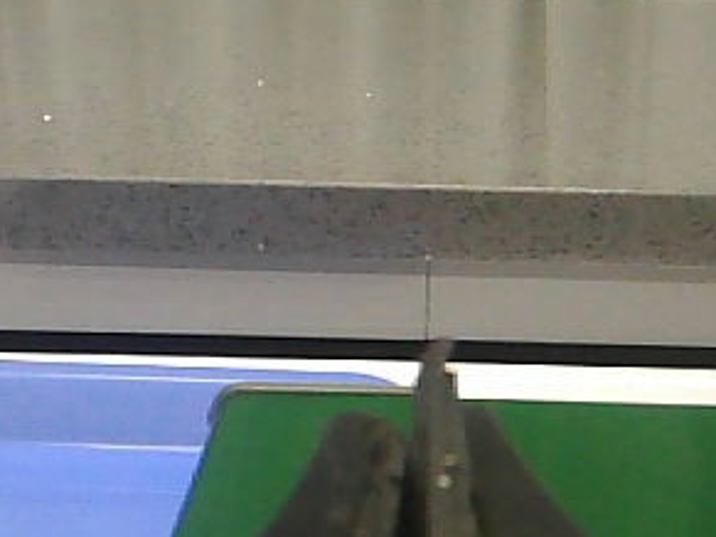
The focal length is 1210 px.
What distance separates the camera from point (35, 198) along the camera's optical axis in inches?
24.26

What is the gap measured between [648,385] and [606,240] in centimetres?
7.6

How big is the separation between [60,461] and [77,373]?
3.9 centimetres

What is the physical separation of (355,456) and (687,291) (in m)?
0.548

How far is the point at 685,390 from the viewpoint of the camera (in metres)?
0.603

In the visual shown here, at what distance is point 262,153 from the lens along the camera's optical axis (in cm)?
65.3

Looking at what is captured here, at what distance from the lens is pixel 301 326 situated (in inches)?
25.31

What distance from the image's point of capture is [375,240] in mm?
618

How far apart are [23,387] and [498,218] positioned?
0.788 ft

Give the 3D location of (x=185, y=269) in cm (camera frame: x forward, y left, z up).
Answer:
(63.1, 8.9, 0.0)

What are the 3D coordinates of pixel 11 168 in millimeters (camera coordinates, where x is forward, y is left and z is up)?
(625, 176, 51)

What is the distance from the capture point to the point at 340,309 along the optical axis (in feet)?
2.091

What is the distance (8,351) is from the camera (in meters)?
0.656

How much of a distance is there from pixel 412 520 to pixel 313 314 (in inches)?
20.98

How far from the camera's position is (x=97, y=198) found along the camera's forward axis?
61.5 centimetres

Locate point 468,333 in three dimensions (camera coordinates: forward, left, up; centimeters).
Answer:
(63.9, -5.9, -3.4)

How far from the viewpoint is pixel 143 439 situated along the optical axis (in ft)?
1.792

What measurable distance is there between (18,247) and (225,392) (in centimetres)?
22.5
